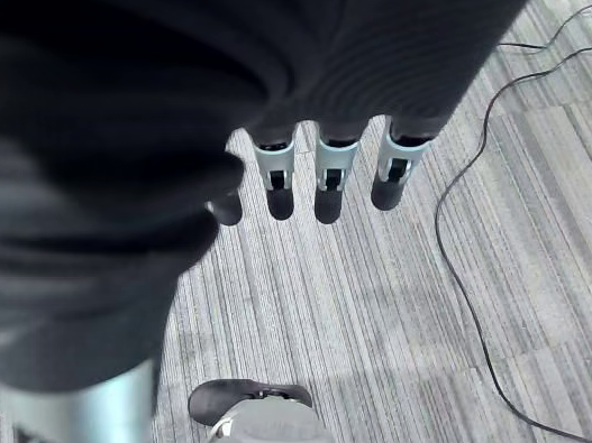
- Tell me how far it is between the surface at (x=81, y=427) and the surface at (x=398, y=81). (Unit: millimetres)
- I'd say 94 millimetres.
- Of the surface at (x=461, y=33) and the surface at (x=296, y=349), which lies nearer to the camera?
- Going with the surface at (x=461, y=33).
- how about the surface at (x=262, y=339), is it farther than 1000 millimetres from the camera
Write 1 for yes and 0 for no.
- 0
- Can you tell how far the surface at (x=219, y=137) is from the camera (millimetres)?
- That's 62 millimetres.
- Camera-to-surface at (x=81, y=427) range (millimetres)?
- Somewhere near 61 millimetres.
